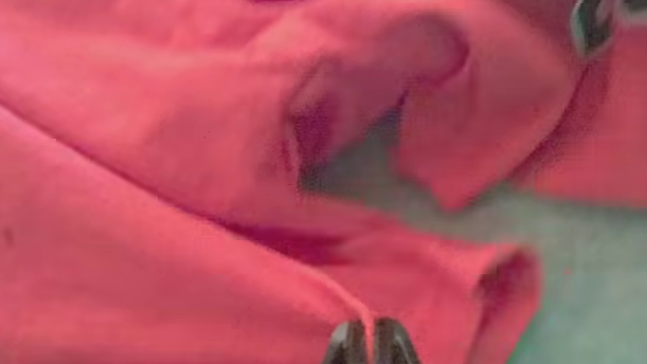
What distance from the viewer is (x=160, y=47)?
0.492ft

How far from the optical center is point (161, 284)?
120 mm

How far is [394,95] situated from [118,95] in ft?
0.225

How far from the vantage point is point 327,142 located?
0.484 ft

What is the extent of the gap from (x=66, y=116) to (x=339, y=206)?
7.0cm

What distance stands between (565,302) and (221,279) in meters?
0.080

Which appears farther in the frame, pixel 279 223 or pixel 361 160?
pixel 361 160

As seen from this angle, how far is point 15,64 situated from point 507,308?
138 millimetres

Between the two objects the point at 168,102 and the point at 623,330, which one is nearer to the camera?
the point at 623,330

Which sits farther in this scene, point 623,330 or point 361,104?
point 361,104

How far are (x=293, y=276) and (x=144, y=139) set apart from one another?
4.9 cm

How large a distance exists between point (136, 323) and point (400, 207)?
0.075m

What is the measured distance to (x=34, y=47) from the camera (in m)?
0.152

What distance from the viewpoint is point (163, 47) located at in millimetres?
150

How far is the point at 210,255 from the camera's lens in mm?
118

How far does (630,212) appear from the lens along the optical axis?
125 millimetres

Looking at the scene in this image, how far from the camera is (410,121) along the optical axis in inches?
5.63

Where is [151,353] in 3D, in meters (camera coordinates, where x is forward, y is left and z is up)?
(0.116, 0.039, -0.039)

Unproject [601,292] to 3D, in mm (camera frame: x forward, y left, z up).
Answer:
(115, -65, -25)

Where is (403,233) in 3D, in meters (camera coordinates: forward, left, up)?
(0.128, -0.020, -0.013)

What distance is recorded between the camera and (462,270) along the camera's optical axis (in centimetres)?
11.1
